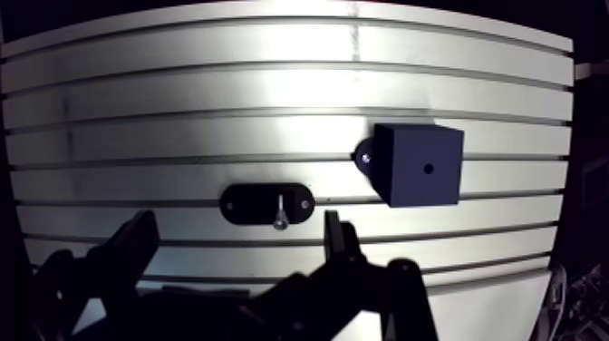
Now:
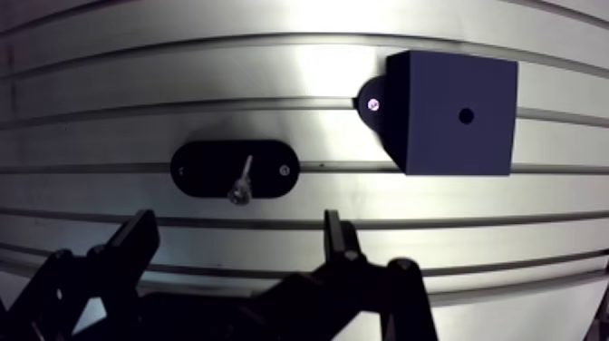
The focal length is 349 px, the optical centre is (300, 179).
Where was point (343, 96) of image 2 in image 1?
[344, 152]
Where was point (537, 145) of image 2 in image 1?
[484, 178]
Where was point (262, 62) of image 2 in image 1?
[285, 127]
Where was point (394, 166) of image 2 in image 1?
[379, 199]
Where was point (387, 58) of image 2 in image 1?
[375, 125]
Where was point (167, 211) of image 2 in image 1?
[215, 235]
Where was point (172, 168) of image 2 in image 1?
[221, 203]
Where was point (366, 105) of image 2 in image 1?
[361, 158]
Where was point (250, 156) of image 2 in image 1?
[280, 195]
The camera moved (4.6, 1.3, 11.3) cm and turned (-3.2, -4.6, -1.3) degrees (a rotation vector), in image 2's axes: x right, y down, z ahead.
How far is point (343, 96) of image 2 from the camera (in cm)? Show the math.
Match in image 1: (344, 152)
Lens distortion: small
With the camera's turn undone = (344, 152) rotated by (3.2, 4.6, 1.3) degrees = (374, 133)
Parallax in y = 133 − 96 = 37 px
Pixels from centre = 133 − 179 = -46 px
Depth = (focal length × move down − pixels from centre × move ahead) / parallax = (349 × 1.3 − (-46) × 11.3) / 37 = (453.7 − (-519.8)) / 37 = 973.5 / 37 = 26.3 cm
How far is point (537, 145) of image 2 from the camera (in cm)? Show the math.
Match in image 1: (484, 178)
Lens distortion: too large to triangulate
Estimated depth ≈ 25.9 cm
